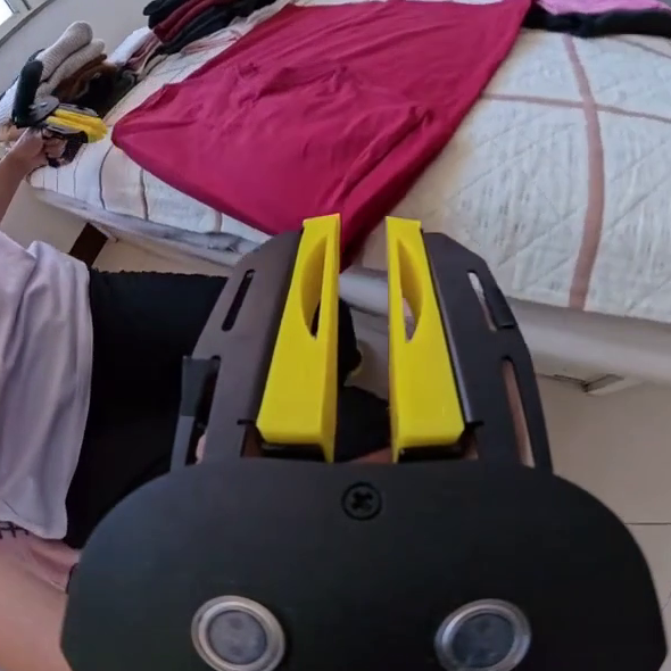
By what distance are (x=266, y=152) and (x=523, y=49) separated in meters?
0.33

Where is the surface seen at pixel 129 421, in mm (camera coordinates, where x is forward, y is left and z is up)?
(330, 238, -110)

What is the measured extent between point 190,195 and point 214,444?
1.142ft

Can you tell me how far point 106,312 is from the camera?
0.35 meters

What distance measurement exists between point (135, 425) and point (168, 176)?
0.977ft

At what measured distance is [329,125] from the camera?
0.838ft

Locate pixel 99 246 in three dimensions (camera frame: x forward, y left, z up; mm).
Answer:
(1397, 1270, 395)

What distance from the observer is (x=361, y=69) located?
0.902 feet

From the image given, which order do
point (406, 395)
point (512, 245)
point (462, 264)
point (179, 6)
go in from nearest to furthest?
1. point (406, 395)
2. point (462, 264)
3. point (512, 245)
4. point (179, 6)

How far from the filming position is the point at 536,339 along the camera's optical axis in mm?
265

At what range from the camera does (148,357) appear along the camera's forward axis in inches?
13.52

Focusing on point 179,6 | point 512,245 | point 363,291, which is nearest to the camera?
point 512,245

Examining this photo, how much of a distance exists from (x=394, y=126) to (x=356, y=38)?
0.26m

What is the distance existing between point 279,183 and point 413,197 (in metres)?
0.12

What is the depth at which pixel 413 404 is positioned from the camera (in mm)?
68

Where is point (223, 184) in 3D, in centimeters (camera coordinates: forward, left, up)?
(29.4, 12.0, 15.0)

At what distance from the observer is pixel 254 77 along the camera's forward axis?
13.73 inches

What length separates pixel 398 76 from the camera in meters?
0.25

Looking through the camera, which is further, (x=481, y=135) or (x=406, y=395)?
(x=481, y=135)

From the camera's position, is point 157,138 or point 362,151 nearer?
point 362,151

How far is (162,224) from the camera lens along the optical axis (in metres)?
0.42

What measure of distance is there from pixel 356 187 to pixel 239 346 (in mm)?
189
